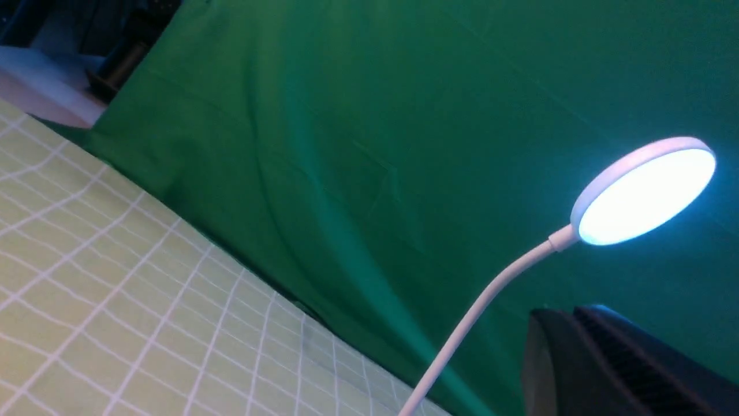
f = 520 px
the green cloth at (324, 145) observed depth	645 mm
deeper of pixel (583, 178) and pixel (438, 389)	pixel (438, 389)
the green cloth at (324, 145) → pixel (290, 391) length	294 mm
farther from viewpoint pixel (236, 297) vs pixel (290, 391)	pixel (236, 297)
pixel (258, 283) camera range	655 mm
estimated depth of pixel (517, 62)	591 mm
